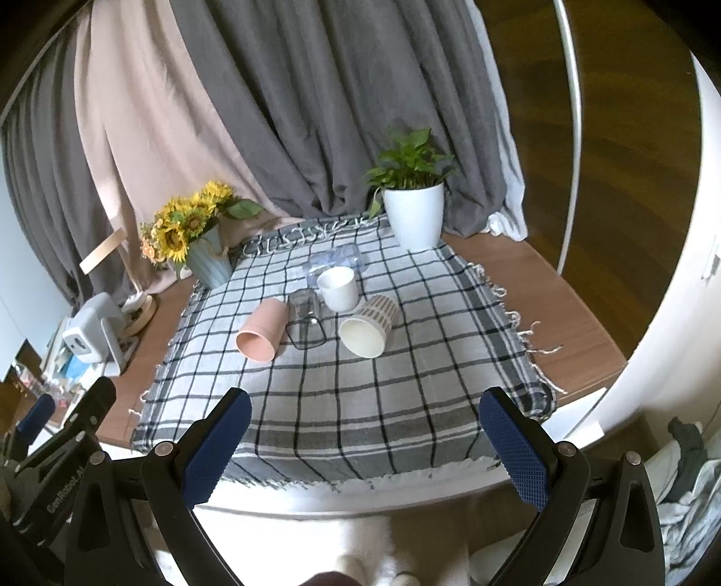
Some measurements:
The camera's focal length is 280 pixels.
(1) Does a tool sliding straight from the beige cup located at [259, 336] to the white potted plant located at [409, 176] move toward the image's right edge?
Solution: yes
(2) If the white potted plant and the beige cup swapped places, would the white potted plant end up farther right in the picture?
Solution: no
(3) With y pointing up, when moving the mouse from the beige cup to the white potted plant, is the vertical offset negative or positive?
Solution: positive
